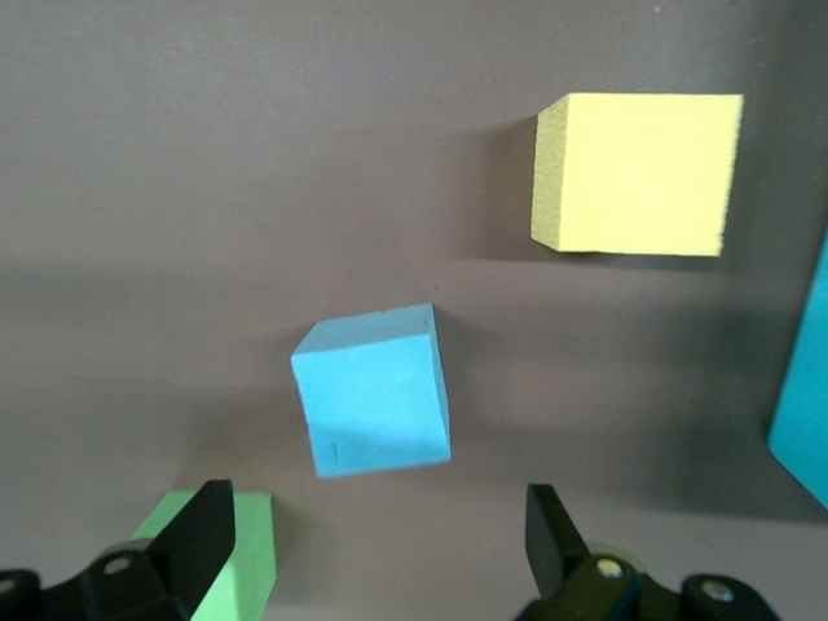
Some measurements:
> Is the block at (x=634, y=168) located on the left relative to the gripper in this image? (yes/no)
No.
